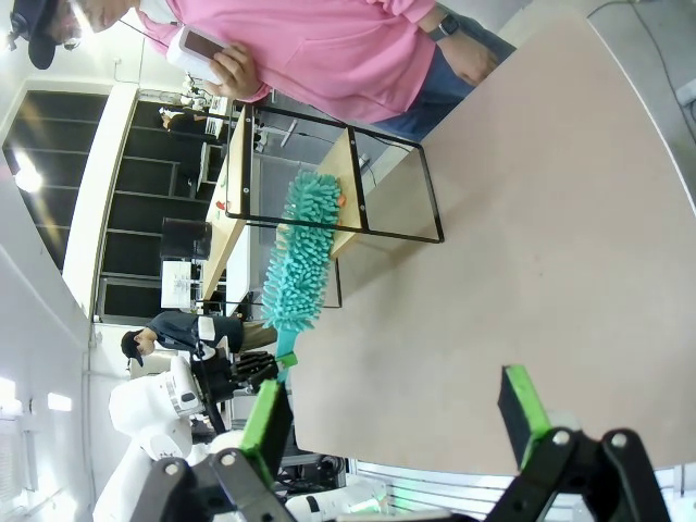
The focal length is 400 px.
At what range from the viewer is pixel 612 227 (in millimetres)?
369

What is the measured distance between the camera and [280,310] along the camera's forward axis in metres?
0.606

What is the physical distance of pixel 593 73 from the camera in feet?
1.246

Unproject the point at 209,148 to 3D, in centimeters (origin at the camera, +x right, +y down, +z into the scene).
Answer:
(-161.6, -152.8, 454.2)

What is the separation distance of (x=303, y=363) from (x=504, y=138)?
89.8 centimetres

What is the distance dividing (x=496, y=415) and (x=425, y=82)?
603 mm

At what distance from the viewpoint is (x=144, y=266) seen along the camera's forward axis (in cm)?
411.1

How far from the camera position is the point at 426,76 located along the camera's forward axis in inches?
26.99

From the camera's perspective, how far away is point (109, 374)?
12.184ft

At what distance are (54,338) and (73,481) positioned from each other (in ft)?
4.924

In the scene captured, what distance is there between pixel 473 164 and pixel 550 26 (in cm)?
25.7

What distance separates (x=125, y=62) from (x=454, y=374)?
16.631 ft

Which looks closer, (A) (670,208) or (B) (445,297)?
(A) (670,208)

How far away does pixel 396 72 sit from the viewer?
2.163 ft

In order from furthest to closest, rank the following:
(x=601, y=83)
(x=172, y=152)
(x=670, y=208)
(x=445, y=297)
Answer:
(x=172, y=152) → (x=445, y=297) → (x=601, y=83) → (x=670, y=208)

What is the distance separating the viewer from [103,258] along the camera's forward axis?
3925mm

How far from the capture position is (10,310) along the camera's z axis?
2.258 metres

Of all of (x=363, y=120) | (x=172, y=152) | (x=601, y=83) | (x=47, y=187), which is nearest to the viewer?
(x=601, y=83)

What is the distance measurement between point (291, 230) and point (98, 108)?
4.987 m

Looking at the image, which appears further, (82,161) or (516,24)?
(82,161)

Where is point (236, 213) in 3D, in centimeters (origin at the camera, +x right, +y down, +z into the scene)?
(-13.6, -7.7, 50.3)

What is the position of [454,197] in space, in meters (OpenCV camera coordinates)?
(0.188, -0.125, 0.632)

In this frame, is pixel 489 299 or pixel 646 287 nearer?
pixel 646 287
